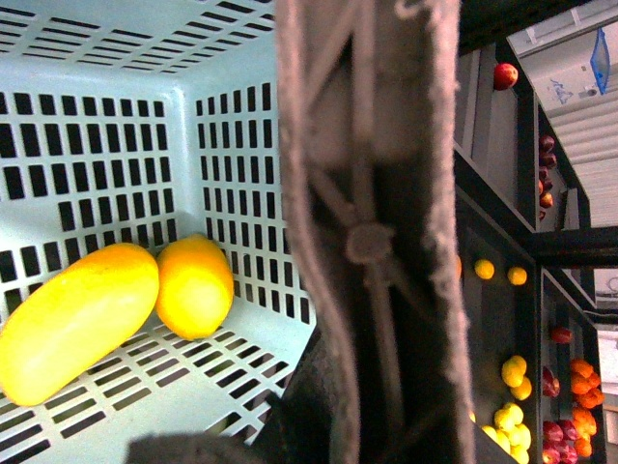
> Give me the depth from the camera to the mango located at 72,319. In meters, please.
0.222
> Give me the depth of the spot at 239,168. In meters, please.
0.289
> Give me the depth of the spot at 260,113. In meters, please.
0.264
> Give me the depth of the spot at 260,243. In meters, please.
0.295
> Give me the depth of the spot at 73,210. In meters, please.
0.265
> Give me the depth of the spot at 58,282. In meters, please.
0.230
